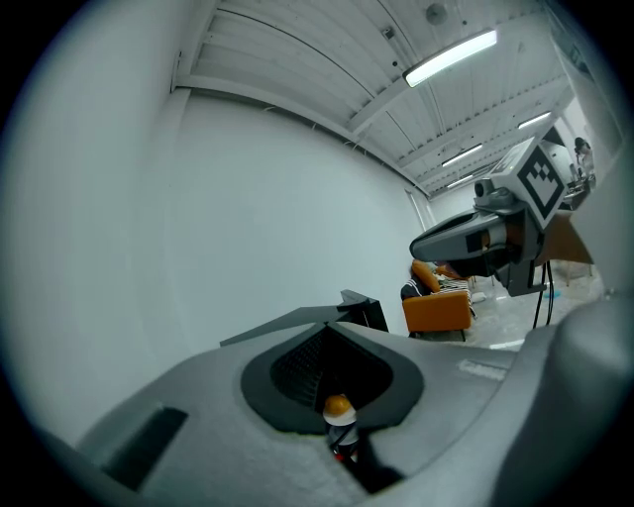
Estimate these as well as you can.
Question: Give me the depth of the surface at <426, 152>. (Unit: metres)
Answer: 2.46

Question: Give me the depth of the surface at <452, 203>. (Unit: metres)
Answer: 4.71

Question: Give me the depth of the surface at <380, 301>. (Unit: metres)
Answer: 1.24

